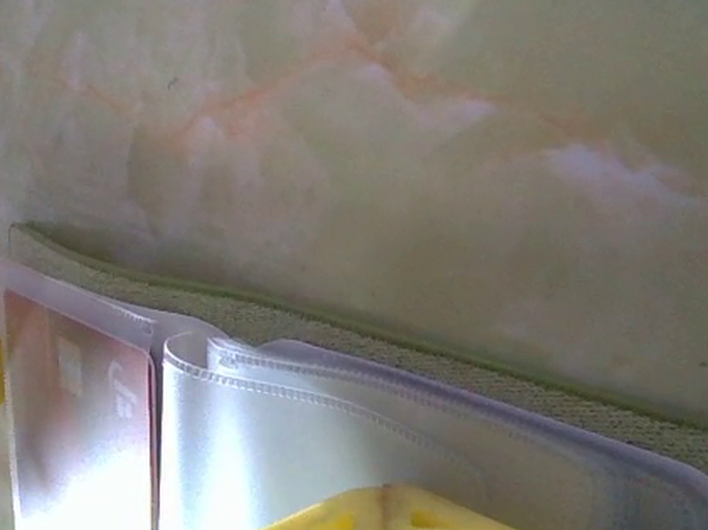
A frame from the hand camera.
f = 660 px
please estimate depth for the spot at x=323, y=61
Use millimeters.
97
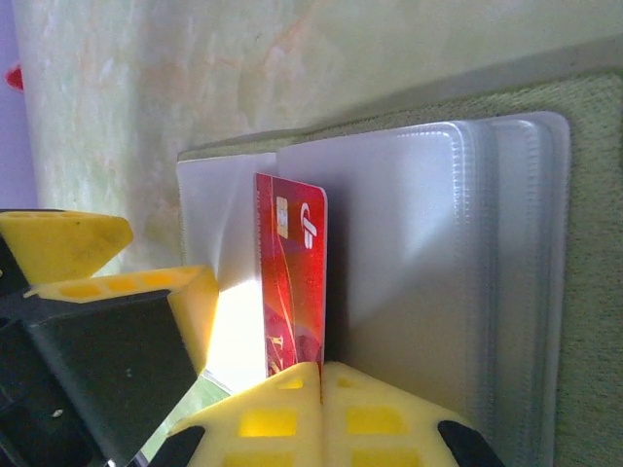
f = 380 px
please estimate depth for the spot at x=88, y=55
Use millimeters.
253
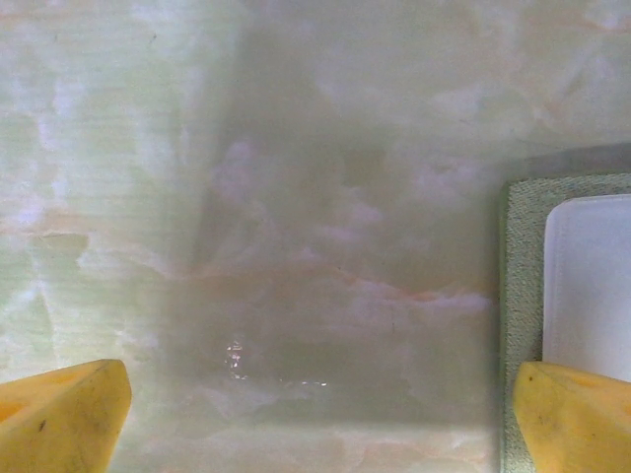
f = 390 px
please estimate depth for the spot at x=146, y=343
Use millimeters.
102
